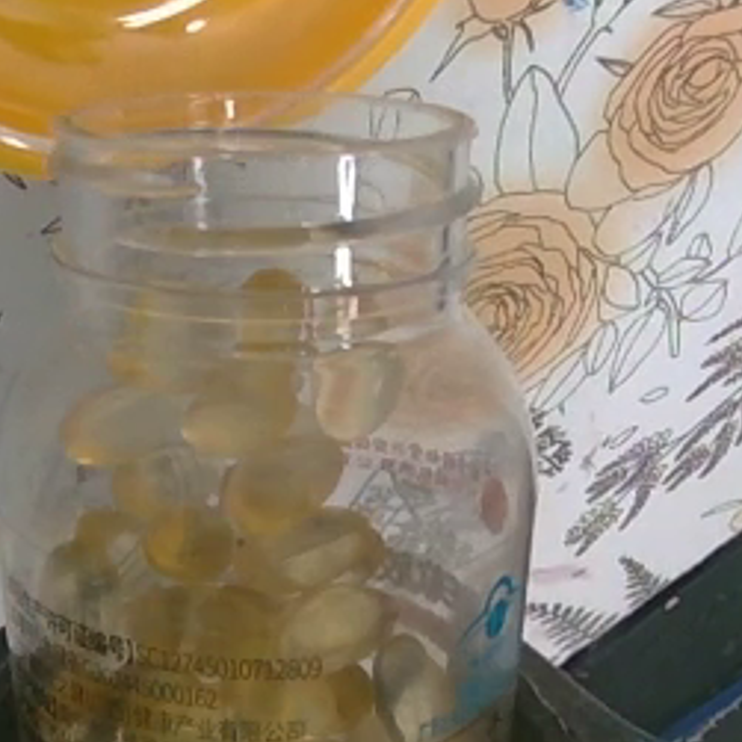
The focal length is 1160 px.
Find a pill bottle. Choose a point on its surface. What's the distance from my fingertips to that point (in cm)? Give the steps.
Where the fingertips would meet: at (267, 645), depth ≈ 14.9 cm
Pill bottle: at (264, 450), depth ≈ 9.4 cm
Forward = object depth - fingertip depth = 9.4 - 14.9 = -5.5 cm
Right of the fingertips ≈ 0.0 cm
Down from the fingertips ≈ -2.2 cm
Distance = √(forward² + right² + down²) = √((-5.5)² + 0.0² + (-2.2)²) = 5.9 cm
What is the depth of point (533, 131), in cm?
15.8
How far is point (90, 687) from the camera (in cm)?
10.1
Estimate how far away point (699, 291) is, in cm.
19.2
